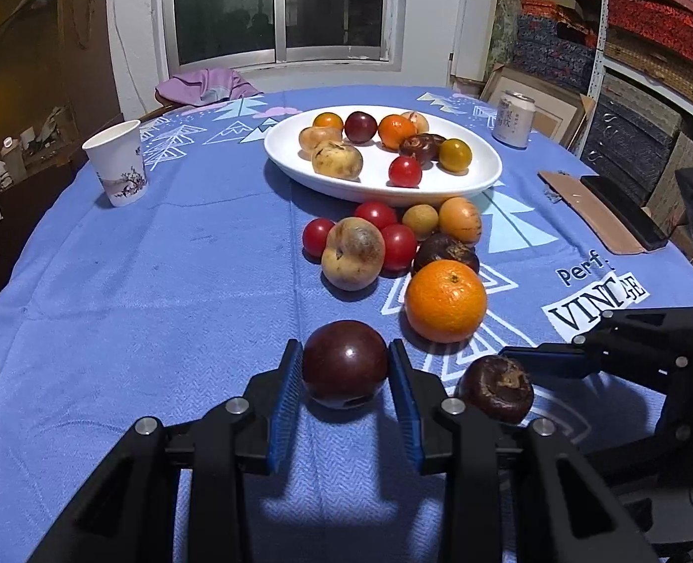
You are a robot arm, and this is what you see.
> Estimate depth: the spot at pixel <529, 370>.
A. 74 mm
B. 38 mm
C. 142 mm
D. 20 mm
C
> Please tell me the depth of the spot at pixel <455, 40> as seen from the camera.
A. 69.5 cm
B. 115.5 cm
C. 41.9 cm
B
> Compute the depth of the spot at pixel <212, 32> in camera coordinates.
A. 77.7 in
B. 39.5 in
B
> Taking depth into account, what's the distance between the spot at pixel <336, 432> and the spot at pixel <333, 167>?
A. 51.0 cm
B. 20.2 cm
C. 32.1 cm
B
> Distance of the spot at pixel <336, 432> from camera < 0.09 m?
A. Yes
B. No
B
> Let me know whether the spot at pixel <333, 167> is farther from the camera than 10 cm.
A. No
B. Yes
B
